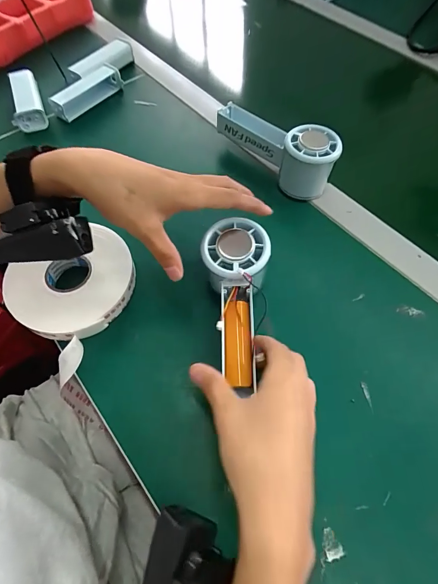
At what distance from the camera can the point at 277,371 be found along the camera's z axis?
0.238 meters

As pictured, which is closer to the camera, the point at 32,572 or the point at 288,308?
the point at 32,572

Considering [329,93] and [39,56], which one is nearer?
[39,56]

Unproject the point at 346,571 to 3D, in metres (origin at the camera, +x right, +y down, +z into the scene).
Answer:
(0.084, 0.184, 0.234)

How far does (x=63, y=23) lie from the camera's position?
572 mm

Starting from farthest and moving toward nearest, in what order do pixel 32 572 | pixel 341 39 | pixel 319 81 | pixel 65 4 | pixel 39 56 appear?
pixel 319 81 → pixel 341 39 → pixel 65 4 → pixel 39 56 → pixel 32 572

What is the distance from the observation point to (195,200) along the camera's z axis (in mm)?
258

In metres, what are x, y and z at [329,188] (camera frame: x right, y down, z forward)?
(0.125, -0.118, 0.391)

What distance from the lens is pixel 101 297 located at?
314mm

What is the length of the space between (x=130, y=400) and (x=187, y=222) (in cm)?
18.9

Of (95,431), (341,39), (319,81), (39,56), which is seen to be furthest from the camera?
(319,81)

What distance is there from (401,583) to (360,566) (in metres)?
0.027

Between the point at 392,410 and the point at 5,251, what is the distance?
1.052 ft

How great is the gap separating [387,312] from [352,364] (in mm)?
64

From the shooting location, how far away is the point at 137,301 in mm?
337

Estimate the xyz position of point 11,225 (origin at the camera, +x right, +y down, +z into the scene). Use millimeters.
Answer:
(-145, -47, 237)

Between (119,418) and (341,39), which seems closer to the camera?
(119,418)

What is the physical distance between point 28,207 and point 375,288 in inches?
11.91

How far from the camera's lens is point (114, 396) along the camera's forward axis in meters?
0.289

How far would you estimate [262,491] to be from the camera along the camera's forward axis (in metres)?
0.184

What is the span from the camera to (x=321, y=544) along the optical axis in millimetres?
240

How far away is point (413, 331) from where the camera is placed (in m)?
0.316

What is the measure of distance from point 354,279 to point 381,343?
0.219 ft
